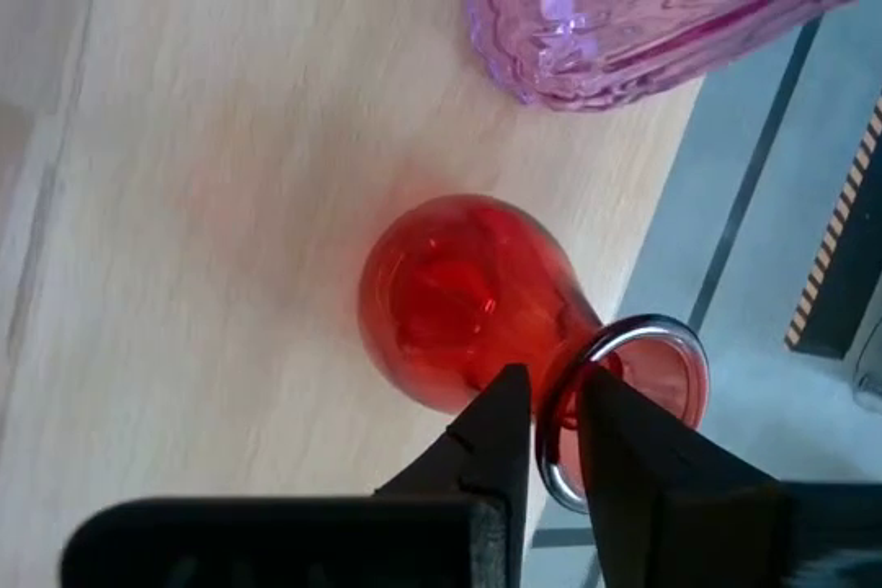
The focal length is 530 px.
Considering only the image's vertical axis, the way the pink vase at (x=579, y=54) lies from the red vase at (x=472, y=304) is up.
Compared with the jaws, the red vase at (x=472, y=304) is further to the left in the image.
